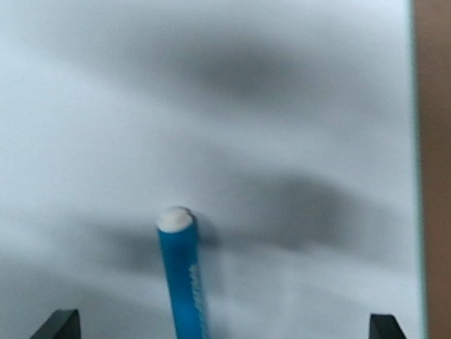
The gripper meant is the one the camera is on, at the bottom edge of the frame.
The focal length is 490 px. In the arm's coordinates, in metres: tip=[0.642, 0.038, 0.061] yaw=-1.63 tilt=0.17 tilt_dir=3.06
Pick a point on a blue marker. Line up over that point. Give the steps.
Blue marker: pixel (184, 311)
Going straight down, the gripper lands at: (236, 237)
Gap right in the picture ≈ -0.024 m
Gap up in the picture ≈ -0.029 m
Picture right, in the arm's axes = (cos(yaw), sin(yaw)) = (cos(-1.63), sin(-1.63)) = (-0.059, -0.998)
Picture up, in the arm's axes = (-sin(yaw), cos(yaw)) = (0.998, -0.059)
Move = gap right × picture right + gap up × picture up = -0.024 × (-0.059, -0.998) + (-0.029) × (0.998, -0.059) = (-0.028, 0.026) m
New position = tip + move = (0.642, 0.038) + (-0.028, 0.026) = (0.614, 0.064) m
Distance to move = √((-0.028)² + 0.026²) = 0.038 m
Lined up to begin with (within 0.02 m)? 0.038 ≥ 0.02, so no
